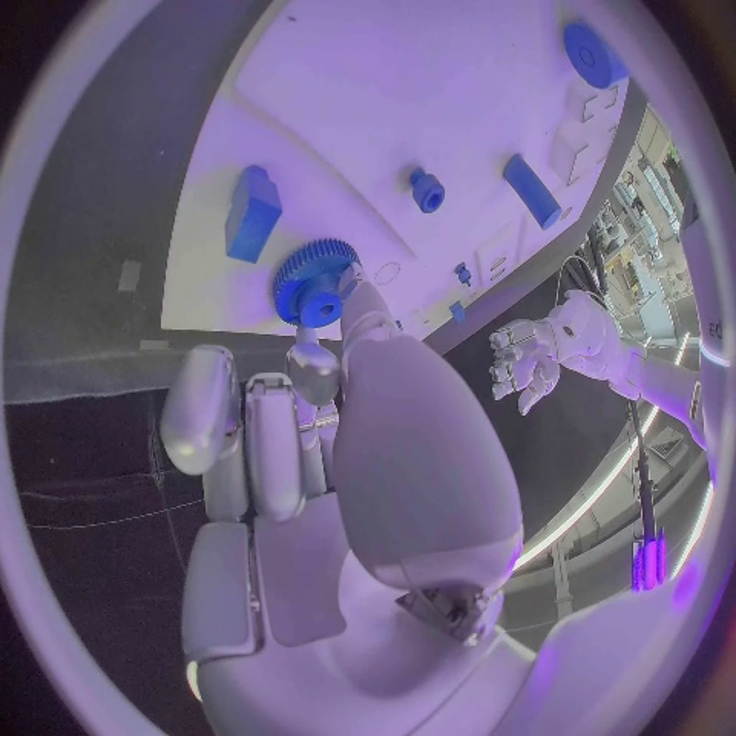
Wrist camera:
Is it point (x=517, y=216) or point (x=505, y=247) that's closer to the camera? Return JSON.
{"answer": "point (x=517, y=216)"}
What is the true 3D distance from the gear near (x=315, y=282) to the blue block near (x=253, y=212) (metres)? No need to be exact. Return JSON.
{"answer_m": 0.06}
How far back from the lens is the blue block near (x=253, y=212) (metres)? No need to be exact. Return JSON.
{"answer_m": 0.05}
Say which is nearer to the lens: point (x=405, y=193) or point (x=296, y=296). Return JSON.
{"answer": "point (x=405, y=193)"}
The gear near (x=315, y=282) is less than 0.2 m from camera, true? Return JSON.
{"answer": true}
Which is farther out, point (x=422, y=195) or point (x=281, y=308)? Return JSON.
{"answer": "point (x=281, y=308)"}
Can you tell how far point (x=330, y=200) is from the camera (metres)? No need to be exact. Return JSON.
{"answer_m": 0.09}
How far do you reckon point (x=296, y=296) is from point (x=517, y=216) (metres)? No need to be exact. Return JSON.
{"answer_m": 0.21}
